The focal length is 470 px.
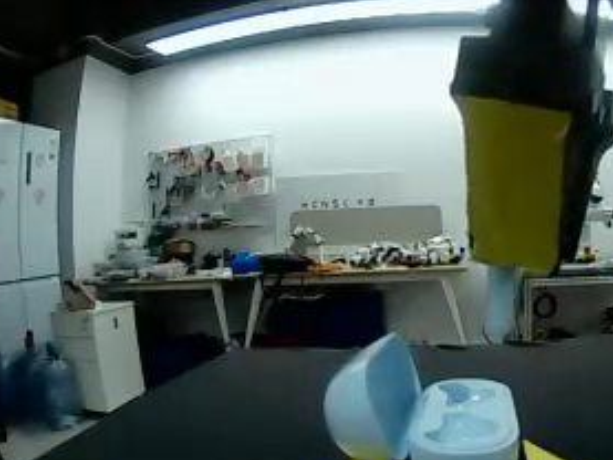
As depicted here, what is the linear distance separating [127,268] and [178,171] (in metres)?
0.867

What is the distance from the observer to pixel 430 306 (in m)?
2.994

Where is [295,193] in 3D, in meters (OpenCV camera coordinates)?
(-0.085, -0.259, 3.376)

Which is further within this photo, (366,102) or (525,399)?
(366,102)

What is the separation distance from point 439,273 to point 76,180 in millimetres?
2836

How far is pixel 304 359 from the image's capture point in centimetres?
68.9

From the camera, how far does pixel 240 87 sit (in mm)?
3629

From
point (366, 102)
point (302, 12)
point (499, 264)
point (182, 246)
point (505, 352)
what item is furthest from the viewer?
point (182, 246)

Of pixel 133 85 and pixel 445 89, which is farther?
pixel 133 85

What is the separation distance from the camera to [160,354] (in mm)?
2973

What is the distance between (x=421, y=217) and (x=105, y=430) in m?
2.774

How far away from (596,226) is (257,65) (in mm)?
2826

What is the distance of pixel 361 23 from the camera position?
10.981 feet

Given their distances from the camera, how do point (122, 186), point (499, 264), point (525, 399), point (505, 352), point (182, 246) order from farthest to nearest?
point (122, 186) → point (182, 246) → point (505, 352) → point (525, 399) → point (499, 264)

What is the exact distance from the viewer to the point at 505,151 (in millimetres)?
83

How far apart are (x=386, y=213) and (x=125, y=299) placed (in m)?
2.224

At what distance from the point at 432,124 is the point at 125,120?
8.914 ft

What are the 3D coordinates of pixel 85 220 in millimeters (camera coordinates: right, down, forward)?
(-1821, -115, 3476)

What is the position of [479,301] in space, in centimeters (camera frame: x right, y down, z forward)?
(113.0, 47.7, 290.3)

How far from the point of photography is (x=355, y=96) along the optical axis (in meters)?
3.321

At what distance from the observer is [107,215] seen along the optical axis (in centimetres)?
372.0

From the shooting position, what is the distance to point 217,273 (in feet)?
9.844

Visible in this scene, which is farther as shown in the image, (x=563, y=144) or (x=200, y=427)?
(x=200, y=427)
